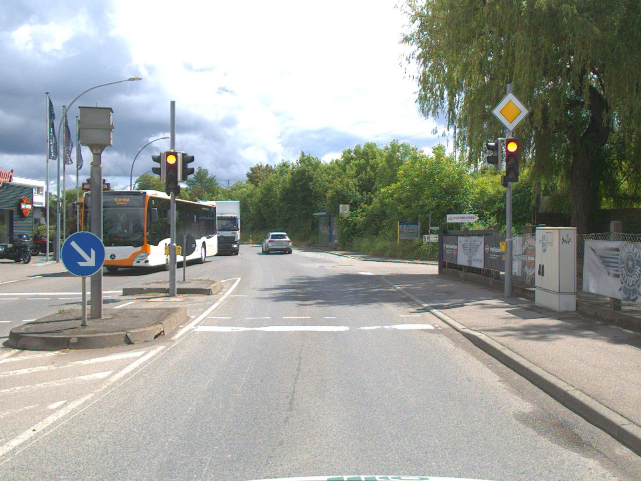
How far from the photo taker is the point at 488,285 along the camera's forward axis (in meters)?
16.0

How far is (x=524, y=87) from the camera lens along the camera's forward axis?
53.2ft

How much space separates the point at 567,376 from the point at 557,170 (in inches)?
745

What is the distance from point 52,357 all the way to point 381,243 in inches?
1434

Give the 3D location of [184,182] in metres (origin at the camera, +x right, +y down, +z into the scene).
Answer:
(-3.09, -1.25, 14.89)

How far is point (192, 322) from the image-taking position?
433 inches

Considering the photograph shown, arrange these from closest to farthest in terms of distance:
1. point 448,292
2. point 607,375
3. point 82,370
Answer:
1. point 607,375
2. point 82,370
3. point 448,292

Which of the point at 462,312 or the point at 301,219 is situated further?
the point at 301,219

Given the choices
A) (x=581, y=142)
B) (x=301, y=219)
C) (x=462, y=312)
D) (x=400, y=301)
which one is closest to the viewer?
(x=462, y=312)

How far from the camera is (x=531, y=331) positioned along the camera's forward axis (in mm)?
8927

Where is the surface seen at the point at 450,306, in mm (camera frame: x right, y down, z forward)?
(2510, 1215, 12424)

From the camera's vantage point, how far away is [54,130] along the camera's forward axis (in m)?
33.8

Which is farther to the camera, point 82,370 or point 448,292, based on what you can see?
point 448,292

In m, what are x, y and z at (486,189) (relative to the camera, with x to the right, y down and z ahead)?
(10.90, -3.19, 42.17)

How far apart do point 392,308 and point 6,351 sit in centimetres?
693

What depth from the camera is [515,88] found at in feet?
54.1

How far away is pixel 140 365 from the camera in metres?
7.45

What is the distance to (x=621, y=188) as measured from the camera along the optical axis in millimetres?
24724

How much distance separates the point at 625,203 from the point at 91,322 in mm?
22598

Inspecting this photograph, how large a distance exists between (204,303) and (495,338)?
281 inches

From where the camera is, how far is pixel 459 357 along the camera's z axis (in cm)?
791

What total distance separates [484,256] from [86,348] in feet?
35.6

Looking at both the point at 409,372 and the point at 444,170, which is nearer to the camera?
the point at 409,372
